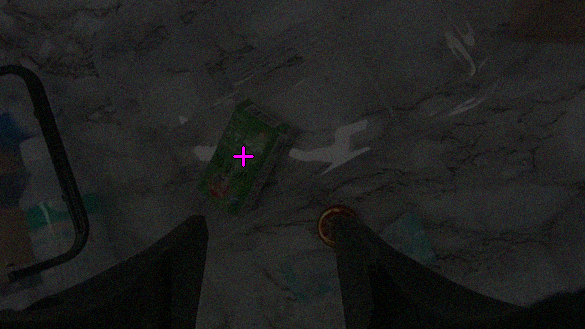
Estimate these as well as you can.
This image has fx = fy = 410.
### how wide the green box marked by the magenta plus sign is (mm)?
35 mm

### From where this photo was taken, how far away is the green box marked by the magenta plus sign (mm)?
236 mm

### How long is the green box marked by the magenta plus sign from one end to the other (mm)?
63 mm

